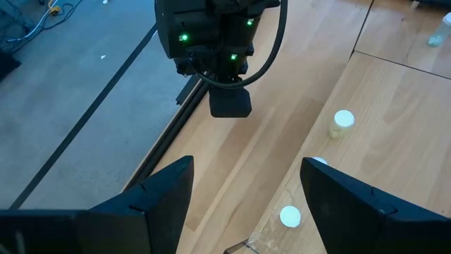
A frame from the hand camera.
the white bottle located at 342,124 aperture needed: 3 centimeters
